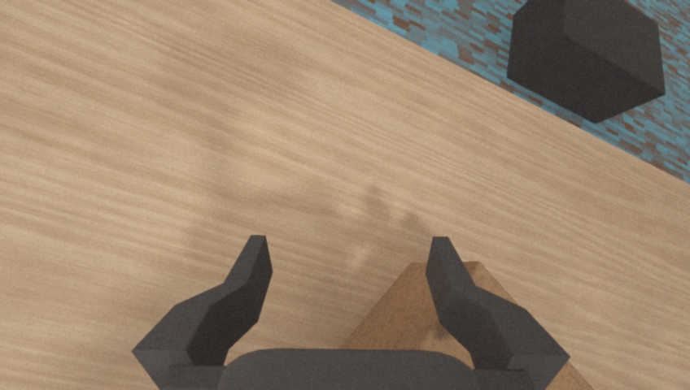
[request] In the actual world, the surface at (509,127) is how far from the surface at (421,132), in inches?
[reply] Roughly 3.4 inches.
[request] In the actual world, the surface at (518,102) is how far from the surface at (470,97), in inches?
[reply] Roughly 2.0 inches.
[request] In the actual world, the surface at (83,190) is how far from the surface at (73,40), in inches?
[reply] Roughly 3.4 inches.
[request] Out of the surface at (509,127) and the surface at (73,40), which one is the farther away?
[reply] The farther one is the surface at (509,127).
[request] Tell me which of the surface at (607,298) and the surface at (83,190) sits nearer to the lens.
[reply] the surface at (83,190)
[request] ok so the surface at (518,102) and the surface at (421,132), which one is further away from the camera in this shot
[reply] The surface at (518,102) is further away.
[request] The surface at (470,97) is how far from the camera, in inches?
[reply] 9.1 inches, roughly.
